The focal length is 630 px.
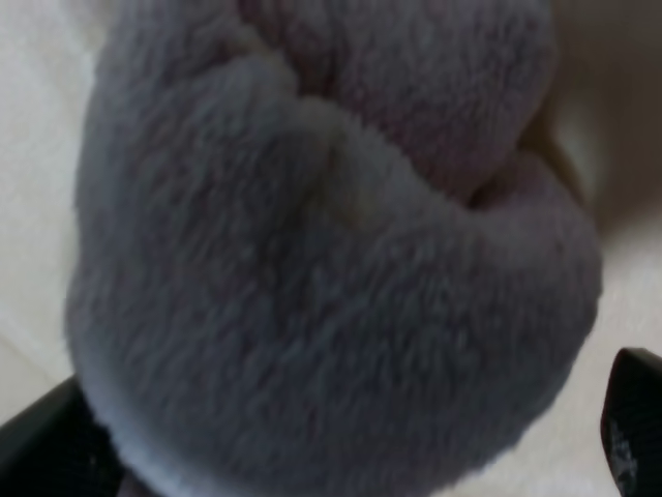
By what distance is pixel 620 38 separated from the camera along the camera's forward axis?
0.131 metres

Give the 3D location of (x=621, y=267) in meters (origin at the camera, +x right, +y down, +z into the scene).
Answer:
(0.071, 0.005, 0.154)

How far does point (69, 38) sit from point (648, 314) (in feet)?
0.571

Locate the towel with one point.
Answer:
(331,239)

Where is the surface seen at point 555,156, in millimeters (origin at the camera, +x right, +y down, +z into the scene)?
(52, -20, 147)

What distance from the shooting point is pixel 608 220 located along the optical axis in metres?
0.150

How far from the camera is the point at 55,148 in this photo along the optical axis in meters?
0.208

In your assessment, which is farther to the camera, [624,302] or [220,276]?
[624,302]

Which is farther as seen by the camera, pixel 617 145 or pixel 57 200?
pixel 57 200

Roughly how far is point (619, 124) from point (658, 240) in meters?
0.030

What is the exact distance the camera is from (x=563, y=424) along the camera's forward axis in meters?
0.182

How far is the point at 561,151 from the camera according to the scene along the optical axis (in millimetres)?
145

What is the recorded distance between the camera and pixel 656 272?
15.3 centimetres

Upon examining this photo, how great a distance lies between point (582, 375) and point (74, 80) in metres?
0.169

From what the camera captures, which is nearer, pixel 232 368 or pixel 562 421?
pixel 232 368

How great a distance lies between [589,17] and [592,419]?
108 mm

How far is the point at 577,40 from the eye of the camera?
0.133m

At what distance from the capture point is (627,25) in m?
0.130
